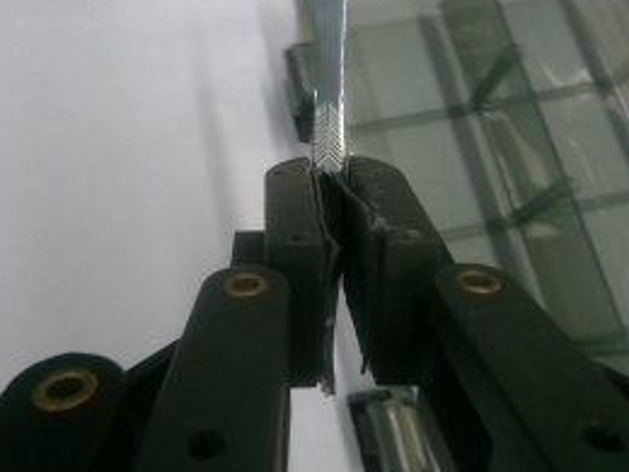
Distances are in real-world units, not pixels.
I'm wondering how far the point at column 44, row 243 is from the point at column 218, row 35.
I'd say 10.6 cm.
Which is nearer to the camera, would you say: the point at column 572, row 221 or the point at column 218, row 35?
It's the point at column 572, row 221.
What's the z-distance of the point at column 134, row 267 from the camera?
That's 18.6 cm.
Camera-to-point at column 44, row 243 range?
Maybe 18.5 cm.
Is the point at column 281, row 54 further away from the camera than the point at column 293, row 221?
yes
